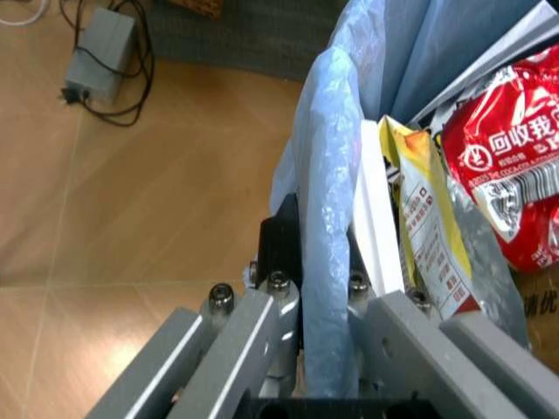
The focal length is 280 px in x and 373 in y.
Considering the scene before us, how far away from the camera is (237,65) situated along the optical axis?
1.013m

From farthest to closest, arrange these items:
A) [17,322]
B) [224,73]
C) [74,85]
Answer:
[224,73] > [74,85] > [17,322]

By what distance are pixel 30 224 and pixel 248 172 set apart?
23.06 inches

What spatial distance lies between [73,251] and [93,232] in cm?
5.5

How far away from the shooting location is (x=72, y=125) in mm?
828

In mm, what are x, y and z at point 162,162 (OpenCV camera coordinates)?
(-345, -111, 857)

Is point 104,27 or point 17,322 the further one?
point 104,27

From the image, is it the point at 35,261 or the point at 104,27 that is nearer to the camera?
the point at 35,261

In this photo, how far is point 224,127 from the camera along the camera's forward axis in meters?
0.947

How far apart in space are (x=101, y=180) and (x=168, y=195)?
18.2 centimetres

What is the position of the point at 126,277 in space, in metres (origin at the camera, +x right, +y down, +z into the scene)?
(-0.392, 0.128, 0.739)

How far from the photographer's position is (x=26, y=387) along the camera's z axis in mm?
623

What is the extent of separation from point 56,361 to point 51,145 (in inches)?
17.50

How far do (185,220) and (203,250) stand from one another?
0.286 feet

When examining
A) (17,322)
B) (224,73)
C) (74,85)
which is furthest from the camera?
(224,73)

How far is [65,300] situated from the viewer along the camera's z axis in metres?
0.689

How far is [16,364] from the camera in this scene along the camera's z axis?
0.630m

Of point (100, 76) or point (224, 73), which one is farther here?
point (224, 73)

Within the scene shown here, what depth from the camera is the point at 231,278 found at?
803 mm

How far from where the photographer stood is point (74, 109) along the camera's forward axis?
84.3 cm

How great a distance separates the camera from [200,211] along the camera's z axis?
2.755 ft

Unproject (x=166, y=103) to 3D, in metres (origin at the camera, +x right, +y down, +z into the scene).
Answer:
(-0.358, -0.264, 0.923)

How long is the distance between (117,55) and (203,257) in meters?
0.552
